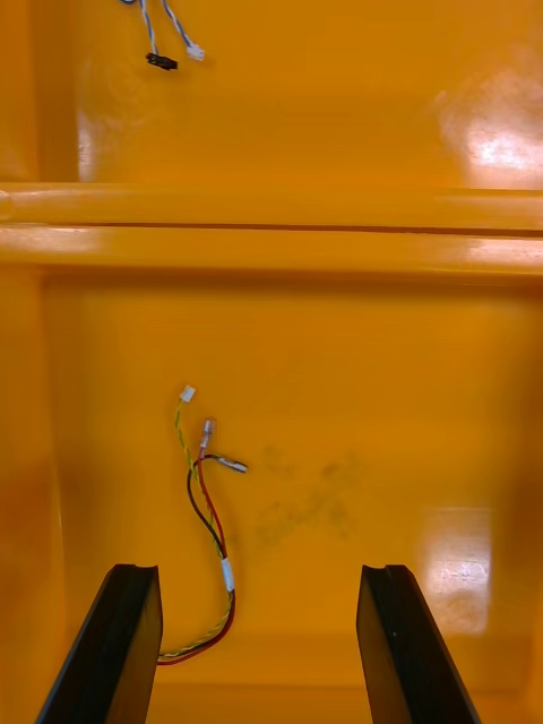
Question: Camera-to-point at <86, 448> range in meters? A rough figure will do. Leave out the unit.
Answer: 0.26

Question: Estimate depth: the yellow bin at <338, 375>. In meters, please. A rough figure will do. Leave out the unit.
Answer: 0.25

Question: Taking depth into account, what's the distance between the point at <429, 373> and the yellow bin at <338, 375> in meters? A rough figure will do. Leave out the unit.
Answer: 0.05

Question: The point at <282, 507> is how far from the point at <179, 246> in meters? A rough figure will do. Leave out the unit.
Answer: 0.17

